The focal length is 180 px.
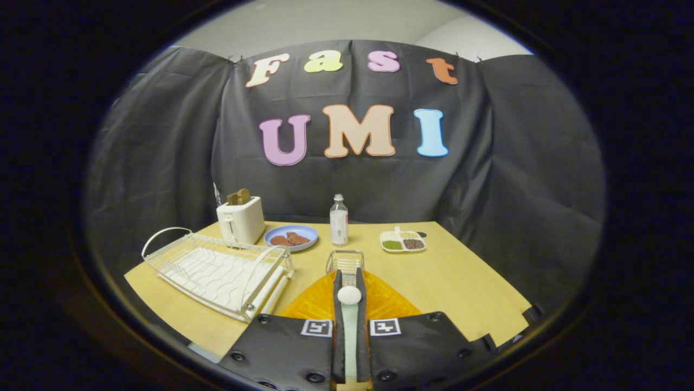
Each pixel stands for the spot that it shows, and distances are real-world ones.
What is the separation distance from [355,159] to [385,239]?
476mm

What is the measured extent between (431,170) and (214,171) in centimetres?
133.7

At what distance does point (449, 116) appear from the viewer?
777 millimetres

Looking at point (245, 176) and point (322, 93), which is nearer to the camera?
point (322, 93)

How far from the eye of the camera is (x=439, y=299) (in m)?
0.313

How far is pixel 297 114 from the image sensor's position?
0.830m

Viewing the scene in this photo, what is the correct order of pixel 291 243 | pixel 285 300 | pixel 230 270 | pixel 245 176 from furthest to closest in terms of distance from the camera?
pixel 245 176 > pixel 291 243 > pixel 230 270 > pixel 285 300

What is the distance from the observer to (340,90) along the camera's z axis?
78.8cm

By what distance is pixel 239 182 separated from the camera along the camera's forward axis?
3.044ft

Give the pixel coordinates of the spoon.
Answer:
[349, 303]

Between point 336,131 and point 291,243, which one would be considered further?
point 336,131

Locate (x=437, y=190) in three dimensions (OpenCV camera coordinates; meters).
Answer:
(0.458, -0.071, 0.845)

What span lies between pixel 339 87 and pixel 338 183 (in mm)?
625

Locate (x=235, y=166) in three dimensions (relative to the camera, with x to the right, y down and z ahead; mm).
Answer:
(-701, -255, 907)

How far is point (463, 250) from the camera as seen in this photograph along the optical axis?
0.523 metres

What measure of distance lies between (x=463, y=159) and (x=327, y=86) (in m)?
0.889

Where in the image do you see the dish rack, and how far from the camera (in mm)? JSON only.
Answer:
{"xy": [217, 271], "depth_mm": 354}

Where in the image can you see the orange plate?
(390, 303)

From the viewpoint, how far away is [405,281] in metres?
0.403

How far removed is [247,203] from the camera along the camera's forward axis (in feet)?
1.895

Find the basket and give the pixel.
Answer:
[345, 260]
